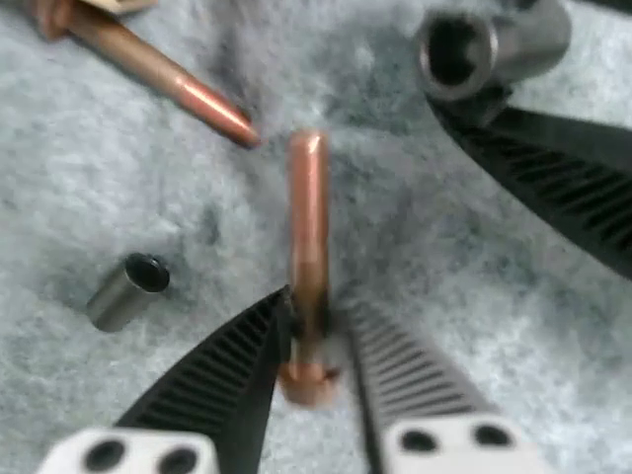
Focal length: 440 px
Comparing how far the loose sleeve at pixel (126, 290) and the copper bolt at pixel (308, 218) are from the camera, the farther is the loose sleeve.
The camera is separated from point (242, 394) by 0.090 m.
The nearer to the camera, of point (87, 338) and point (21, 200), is point (21, 200).
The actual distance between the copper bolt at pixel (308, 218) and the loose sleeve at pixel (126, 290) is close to 0.088 m.
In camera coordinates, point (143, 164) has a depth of 0.163 m.
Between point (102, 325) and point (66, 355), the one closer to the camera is point (102, 325).
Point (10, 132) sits 0.157 m from the camera.
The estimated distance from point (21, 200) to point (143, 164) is 0.051 m.
